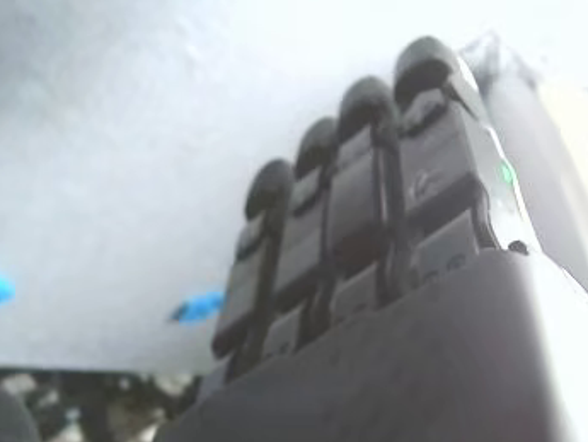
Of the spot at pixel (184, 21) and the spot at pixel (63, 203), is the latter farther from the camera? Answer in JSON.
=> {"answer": true}
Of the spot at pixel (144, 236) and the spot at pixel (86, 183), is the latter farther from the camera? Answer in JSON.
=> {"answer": false}
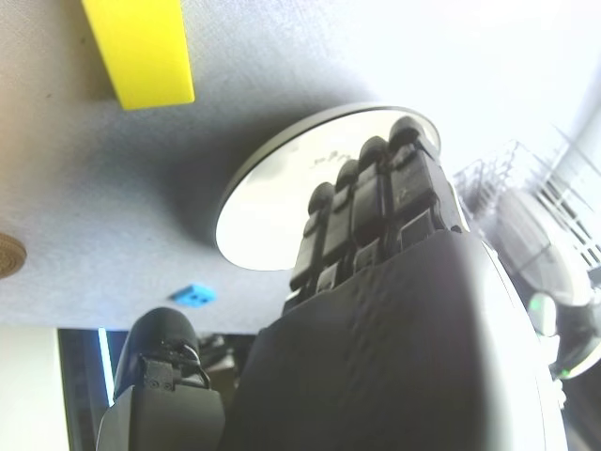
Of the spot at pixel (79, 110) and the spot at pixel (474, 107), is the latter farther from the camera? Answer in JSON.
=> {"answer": true}
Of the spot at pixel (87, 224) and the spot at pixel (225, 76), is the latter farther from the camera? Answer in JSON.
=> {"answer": false}
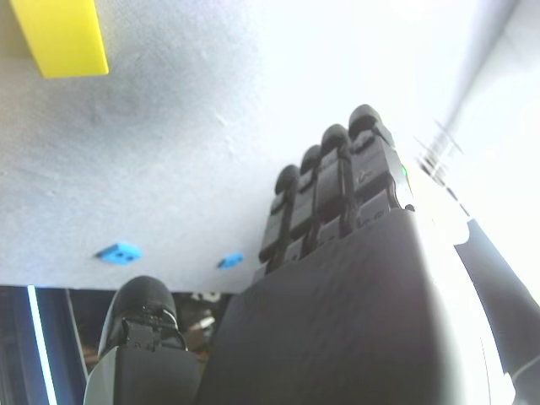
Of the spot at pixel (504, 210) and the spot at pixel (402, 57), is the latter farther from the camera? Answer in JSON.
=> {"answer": false}
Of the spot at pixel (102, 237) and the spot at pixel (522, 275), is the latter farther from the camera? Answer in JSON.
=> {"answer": true}
